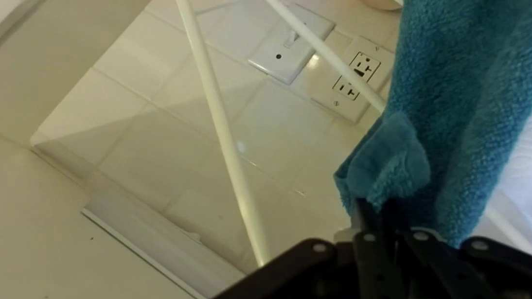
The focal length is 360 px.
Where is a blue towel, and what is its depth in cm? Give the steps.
Pixel: (480, 46)
Opposite edges: (392, 77), (521, 130)
Size in the image = √((521 - 392)² + (130 - 77)²) = 139 px
True size ≈ 6.1 cm
Depth = focal length × true size / size in the image = 360 × 6.1 / 139 = 15.8 cm
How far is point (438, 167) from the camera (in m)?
0.170
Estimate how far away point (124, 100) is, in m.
0.484
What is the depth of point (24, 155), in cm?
42.8
